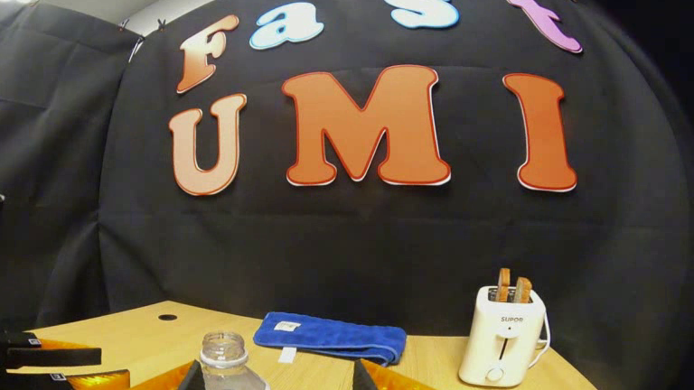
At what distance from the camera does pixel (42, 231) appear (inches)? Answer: Somewhere near 23 inches.
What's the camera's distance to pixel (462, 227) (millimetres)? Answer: The depth is 542 millimetres.
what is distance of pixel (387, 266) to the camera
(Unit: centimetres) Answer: I'd estimate 58 centimetres.
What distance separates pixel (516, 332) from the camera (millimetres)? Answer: Its depth is about 325 millimetres.
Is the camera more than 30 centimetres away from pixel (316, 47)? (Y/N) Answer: Y
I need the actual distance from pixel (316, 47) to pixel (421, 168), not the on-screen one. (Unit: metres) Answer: Just about 0.44 metres.
